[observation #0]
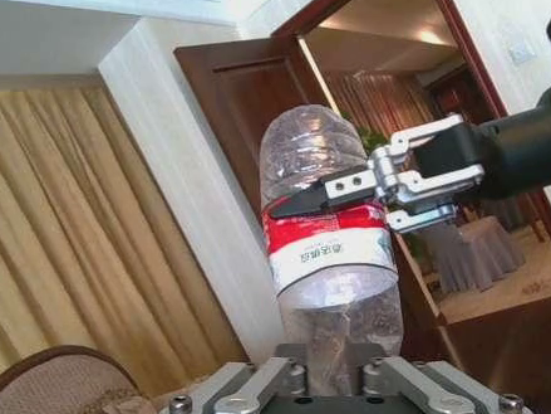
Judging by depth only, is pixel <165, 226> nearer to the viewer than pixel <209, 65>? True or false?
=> False
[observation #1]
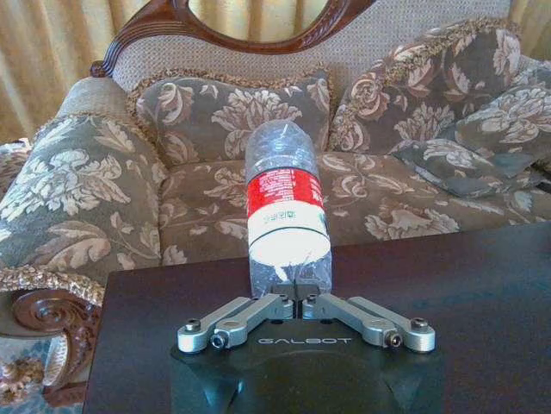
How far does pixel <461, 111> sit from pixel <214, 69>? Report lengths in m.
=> 0.95 meters
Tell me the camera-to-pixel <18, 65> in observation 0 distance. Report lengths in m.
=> 2.34 meters
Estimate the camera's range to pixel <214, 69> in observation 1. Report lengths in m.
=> 1.21 meters
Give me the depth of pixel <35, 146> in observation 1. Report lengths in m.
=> 0.85 meters
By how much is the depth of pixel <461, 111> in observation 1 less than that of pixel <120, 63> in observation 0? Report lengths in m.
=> 1.26 meters
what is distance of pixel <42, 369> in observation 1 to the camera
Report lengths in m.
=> 0.76 meters
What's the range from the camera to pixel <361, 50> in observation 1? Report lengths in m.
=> 1.33 meters
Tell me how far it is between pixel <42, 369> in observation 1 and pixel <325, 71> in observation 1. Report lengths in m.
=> 1.24 meters
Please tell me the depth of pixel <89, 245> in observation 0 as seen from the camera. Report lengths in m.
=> 2.67 meters
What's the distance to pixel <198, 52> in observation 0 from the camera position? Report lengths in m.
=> 2.35 meters
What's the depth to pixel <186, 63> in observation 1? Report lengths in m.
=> 1.18 meters
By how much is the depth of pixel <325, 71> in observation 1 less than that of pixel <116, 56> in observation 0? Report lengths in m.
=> 1.29 meters
